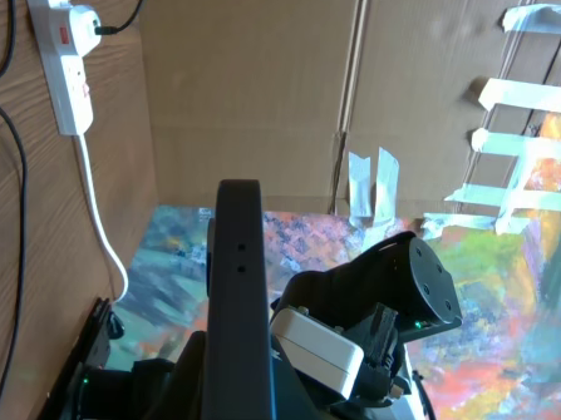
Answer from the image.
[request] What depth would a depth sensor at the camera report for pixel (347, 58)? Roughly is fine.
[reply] 848 mm
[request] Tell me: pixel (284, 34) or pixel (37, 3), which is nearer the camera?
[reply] pixel (37, 3)
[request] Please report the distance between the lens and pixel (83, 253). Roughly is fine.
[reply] 576 mm
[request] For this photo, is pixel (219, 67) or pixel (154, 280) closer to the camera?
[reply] pixel (219, 67)
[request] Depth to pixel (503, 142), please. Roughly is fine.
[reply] 951 mm
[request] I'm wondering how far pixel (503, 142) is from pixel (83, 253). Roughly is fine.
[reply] 895 mm
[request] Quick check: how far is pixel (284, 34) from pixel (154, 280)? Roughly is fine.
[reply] 747 mm
